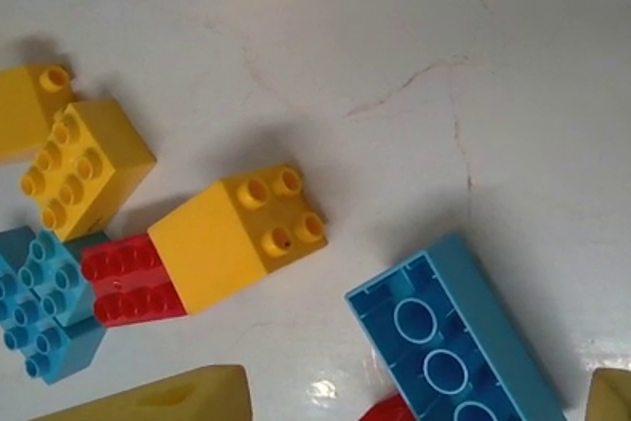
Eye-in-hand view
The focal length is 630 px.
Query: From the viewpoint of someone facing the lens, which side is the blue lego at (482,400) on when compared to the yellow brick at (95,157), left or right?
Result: Left.
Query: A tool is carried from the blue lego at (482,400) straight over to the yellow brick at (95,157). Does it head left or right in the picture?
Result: Left.
